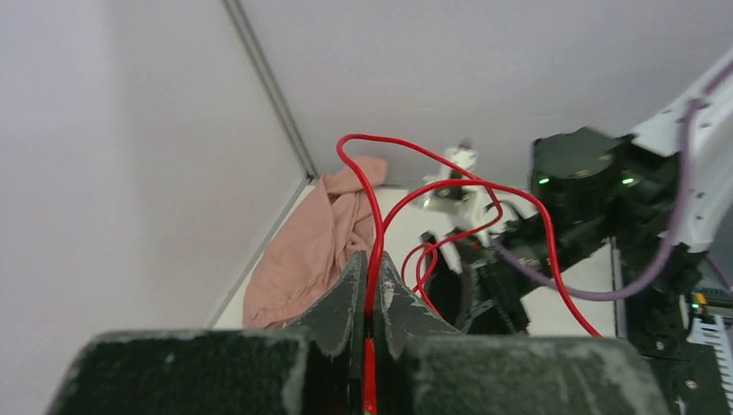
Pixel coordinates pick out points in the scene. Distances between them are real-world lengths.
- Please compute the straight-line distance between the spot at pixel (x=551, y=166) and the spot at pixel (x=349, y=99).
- 663 mm.
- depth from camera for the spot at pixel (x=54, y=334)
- 559 mm.
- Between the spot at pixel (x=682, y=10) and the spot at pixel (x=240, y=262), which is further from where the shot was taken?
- The spot at pixel (x=240, y=262).
